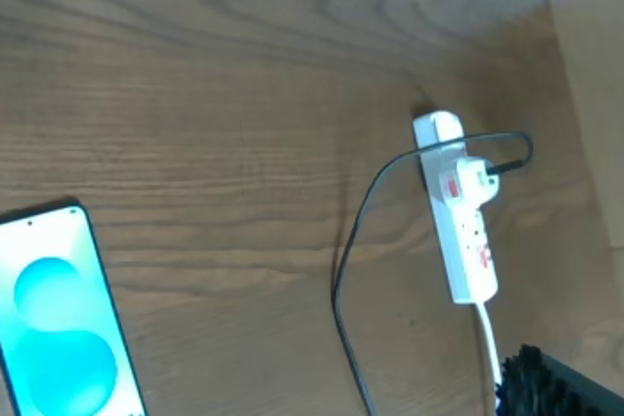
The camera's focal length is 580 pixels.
end effector to the phone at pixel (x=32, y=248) axial (millimetres): 226
the phone left-right relation to gripper: left
